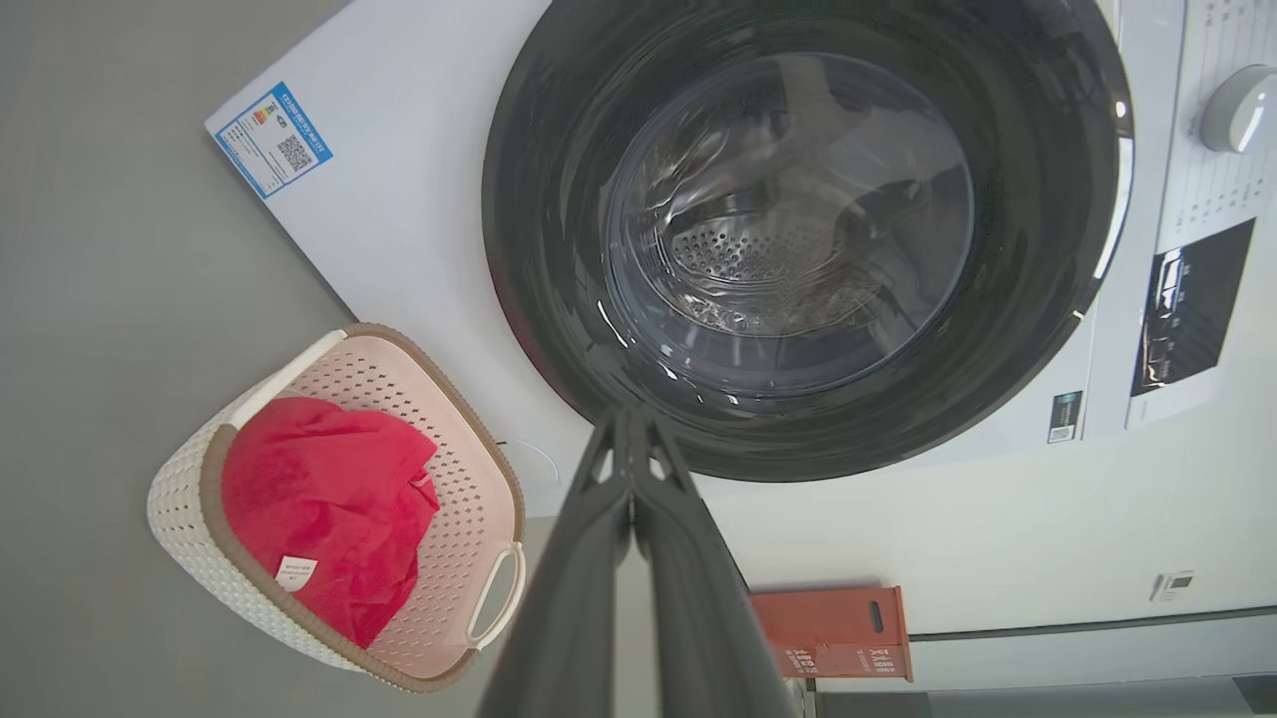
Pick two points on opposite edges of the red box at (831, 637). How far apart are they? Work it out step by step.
Real size: about 29.2 cm
Opposite edges: (830, 586), (832, 677)
Apparent size = sqrt((832 - 830)^2 + (677 - 586)^2) = 91 px
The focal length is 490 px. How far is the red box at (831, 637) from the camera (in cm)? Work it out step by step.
Depth = focal length * real size / apparent size = 490 * 29.2 / 91 = 157.2 cm
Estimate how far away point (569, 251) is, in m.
0.42
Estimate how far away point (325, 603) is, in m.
0.40
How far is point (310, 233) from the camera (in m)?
0.50
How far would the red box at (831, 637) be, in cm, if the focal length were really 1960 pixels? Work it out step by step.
Depth = focal length * real size / apparent size = 1960 * 29.2 / 91 = 628.9 cm
